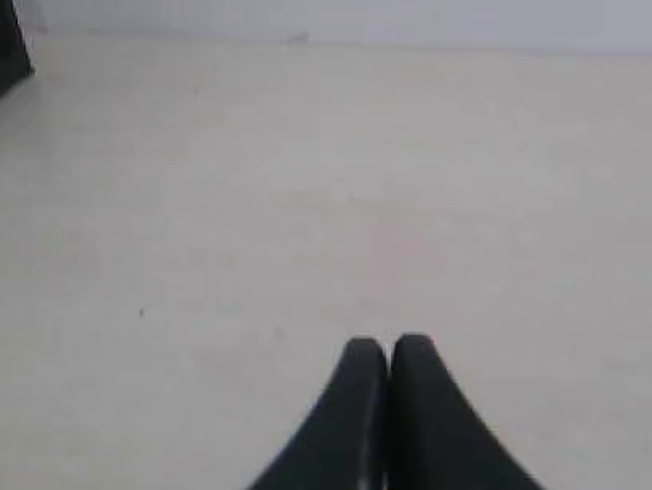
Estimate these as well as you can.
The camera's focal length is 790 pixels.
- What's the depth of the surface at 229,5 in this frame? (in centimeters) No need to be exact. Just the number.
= 69
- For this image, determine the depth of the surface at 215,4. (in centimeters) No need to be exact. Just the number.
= 69
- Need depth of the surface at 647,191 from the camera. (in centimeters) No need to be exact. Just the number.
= 47
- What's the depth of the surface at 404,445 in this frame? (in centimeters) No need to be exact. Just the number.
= 9
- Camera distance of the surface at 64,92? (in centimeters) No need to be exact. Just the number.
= 65
